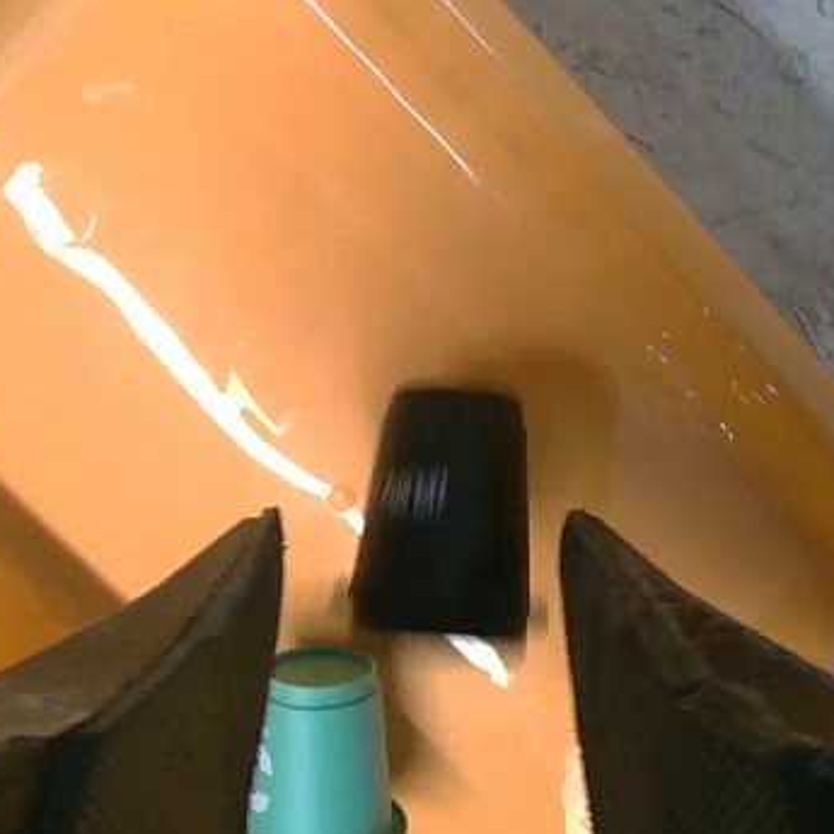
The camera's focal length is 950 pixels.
<question>If the blurred black capsule near <443, 508> stays put and the teal capsule near <315, 772> is nudged sideways toward it, is the teal capsule near <315, 772> nudged right or left?</question>
<answer>right</answer>
<question>In the horizontal range covered by the blurred black capsule near <443, 508> and the teal capsule near <315, 772>, is the teal capsule near <315, 772> at the left or right end?</question>
<answer>left</answer>
